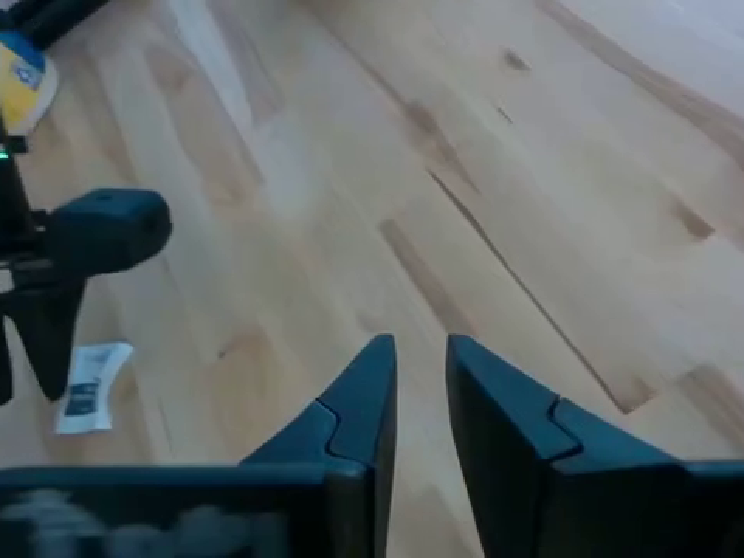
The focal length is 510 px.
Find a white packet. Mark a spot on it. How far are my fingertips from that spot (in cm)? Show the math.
Where the fingertips would meet: at (432, 363), depth ≈ 10.9 cm
White packet: at (98, 358), depth ≈ 32.6 cm
Forward = object depth - fingertip depth = 32.6 - 10.9 = 21.7 cm
Right of the fingertips ≈ -19.6 cm
Down from the fingertips ≈ 3.4 cm
Distance = sqrt(forward^2 + right^2 + down^2) = sqrt(21.7^2 + (-19.6)^2 + 3.4^2) = 29.4 cm
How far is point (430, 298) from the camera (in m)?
0.269
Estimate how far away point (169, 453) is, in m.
0.285
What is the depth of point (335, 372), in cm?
27.0
